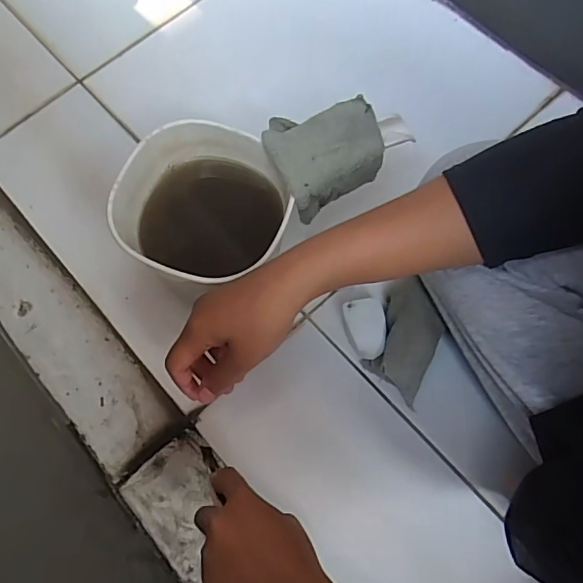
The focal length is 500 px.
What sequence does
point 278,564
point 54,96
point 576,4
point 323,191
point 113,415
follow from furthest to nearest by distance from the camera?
point 576,4 → point 54,96 → point 113,415 → point 323,191 → point 278,564

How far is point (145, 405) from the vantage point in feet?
1.59

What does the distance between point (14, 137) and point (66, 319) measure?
9.00 inches

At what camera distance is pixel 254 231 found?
0.56 metres

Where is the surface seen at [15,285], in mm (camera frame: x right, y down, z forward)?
(-295, -6, 522)

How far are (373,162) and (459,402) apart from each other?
22.6cm

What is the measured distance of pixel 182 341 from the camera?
1.205 ft

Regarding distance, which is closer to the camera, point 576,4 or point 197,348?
point 197,348

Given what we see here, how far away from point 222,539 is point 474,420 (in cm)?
24.2

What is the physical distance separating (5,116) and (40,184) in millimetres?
107

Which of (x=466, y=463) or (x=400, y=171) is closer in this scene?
(x=466, y=463)

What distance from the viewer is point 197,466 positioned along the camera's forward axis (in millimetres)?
465

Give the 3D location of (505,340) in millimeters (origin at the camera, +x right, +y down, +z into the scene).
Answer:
(150, 35, 363)

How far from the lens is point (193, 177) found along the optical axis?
20.50 inches

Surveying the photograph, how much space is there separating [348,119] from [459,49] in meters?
0.28

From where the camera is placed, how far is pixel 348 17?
0.64 meters

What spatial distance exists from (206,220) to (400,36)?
1.124 feet

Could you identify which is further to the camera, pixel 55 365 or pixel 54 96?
pixel 54 96

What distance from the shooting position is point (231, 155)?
46.2cm

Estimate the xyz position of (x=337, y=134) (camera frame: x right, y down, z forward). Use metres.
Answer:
(0.038, -0.134, 0.429)

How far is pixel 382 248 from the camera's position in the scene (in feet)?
1.11

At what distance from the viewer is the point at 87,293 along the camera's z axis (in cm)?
51.2

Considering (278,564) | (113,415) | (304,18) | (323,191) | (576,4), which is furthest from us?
(576,4)
